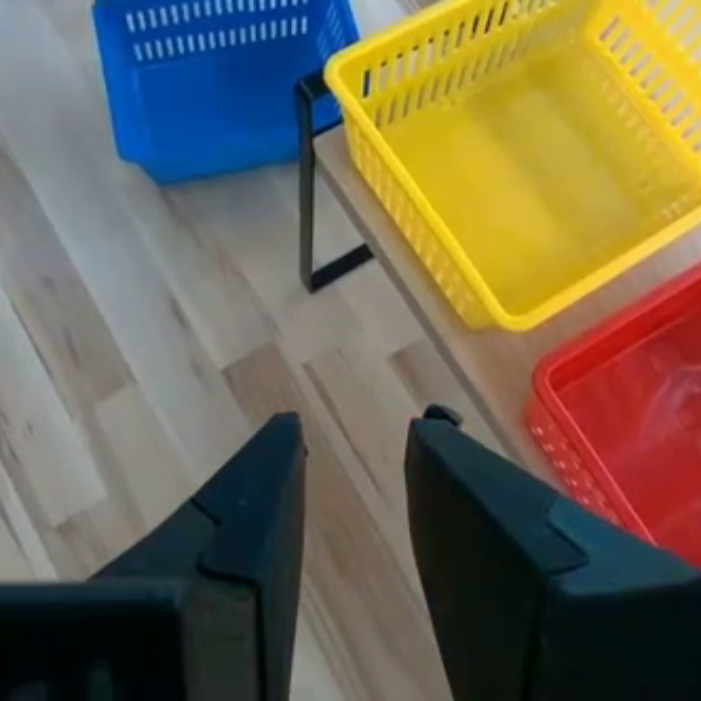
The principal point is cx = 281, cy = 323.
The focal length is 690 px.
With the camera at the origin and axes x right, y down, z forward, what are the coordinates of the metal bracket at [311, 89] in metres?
(0.007, -0.090, 0.263)
